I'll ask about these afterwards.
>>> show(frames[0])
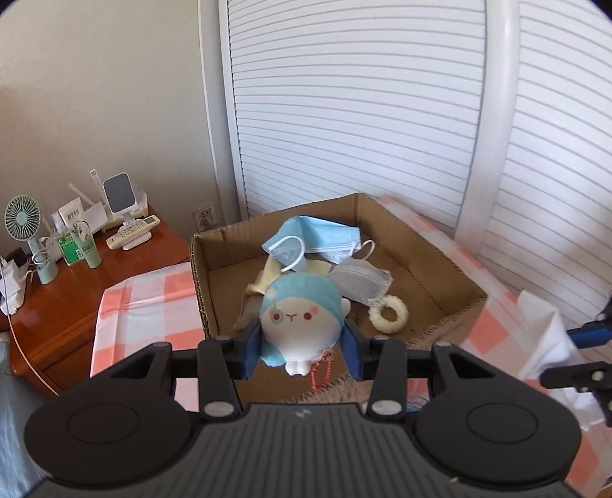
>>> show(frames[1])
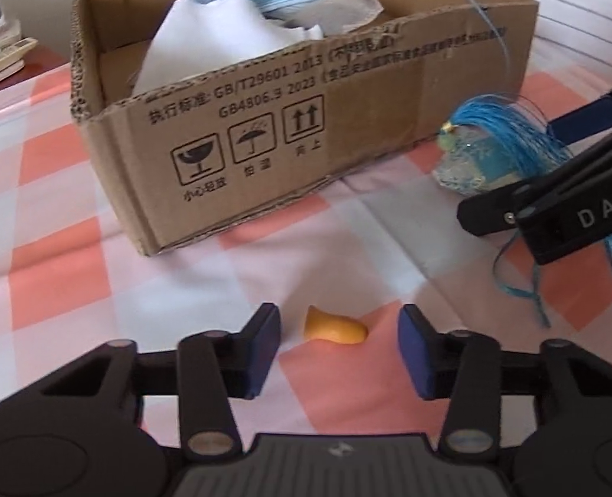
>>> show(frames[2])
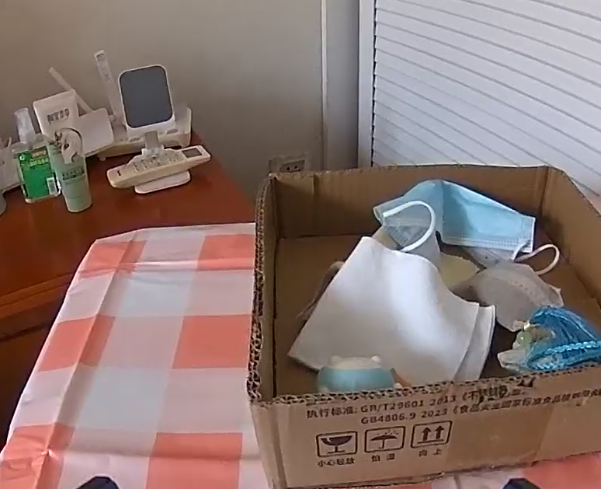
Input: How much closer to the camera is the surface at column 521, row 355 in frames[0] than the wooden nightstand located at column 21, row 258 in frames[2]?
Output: 38.1 cm
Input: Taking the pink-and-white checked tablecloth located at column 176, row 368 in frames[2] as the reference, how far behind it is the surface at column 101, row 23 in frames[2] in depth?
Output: 46.8 cm
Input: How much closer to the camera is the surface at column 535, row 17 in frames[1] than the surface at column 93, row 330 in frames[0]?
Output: 20.2 cm
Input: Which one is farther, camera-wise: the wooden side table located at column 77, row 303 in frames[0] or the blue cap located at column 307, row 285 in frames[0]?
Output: The wooden side table
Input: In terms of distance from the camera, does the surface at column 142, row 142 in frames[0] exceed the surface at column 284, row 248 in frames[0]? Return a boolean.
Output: True
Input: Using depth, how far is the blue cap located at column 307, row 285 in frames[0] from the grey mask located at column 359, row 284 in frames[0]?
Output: 17.4 cm
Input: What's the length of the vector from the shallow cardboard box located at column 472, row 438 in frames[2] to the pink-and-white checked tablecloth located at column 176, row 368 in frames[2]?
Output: 20.8 cm
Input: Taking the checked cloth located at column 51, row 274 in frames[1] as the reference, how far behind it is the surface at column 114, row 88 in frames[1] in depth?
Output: 8.6 cm
